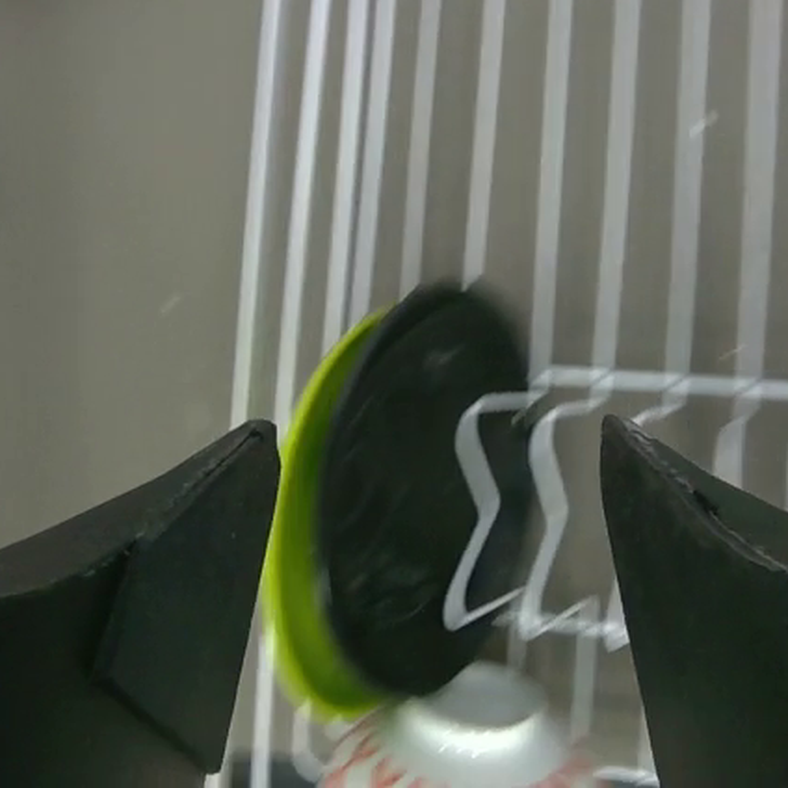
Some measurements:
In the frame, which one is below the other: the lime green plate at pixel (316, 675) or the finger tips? In the frame, the lime green plate at pixel (316, 675) is below the finger tips.
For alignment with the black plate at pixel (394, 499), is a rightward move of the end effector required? no
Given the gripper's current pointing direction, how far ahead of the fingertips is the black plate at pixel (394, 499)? 1.2 in from the fingertips.
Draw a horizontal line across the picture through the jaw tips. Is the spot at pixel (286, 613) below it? Yes.
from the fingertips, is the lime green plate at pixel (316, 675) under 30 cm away yes
